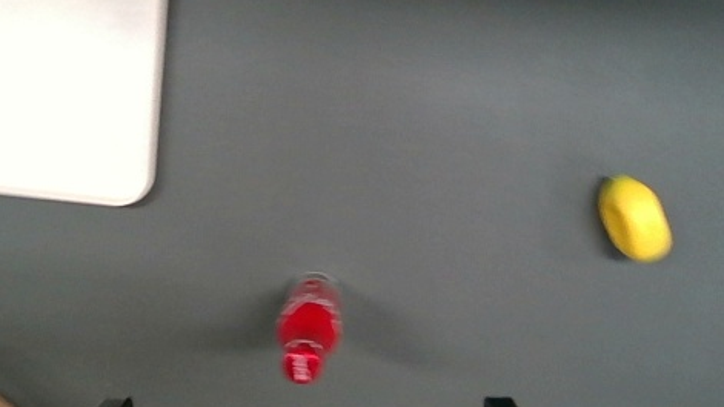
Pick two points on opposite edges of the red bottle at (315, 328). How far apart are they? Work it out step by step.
Real size ≈ 5.3 cm
Edge pixels: (277, 328), (340, 328)
Size in the image = 340 - 277 = 63 px
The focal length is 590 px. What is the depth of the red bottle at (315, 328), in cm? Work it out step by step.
Depth = focal length · real size / size in the image = 590 · 5.3 / 63 = 49.6 cm
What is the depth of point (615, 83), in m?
0.59
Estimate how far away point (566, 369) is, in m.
0.63
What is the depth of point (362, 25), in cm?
58.5
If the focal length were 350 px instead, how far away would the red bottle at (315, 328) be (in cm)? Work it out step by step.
Depth = focal length · real size / size in the image = 350 · 5.3 / 63 = 29.4 cm
